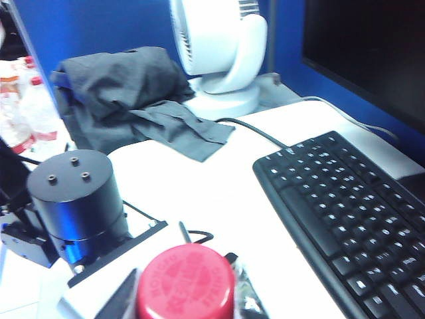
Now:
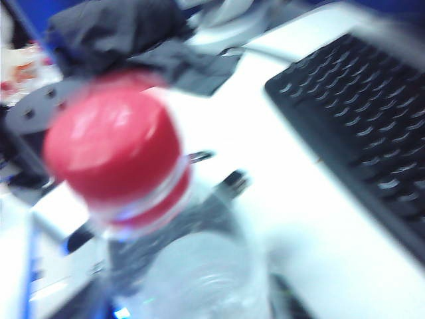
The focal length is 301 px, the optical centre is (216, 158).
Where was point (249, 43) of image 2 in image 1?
[243, 117]
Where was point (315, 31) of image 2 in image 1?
[303, 119]
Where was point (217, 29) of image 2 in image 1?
[215, 97]
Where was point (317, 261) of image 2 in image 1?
out of view
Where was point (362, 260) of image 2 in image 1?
out of view
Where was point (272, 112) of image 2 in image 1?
[260, 189]
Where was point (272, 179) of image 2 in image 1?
[256, 258]
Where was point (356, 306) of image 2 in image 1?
out of view
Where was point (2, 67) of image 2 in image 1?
out of view
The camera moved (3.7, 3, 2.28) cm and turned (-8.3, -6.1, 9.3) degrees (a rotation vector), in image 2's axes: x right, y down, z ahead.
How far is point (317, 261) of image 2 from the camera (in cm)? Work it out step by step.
Match in image 1: out of view, so can't triangulate
Depth by eye ≈ 26.5 cm
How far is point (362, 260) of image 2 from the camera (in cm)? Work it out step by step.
Match in image 1: out of view, so can't triangulate
Depth by eye ≈ 25.4 cm
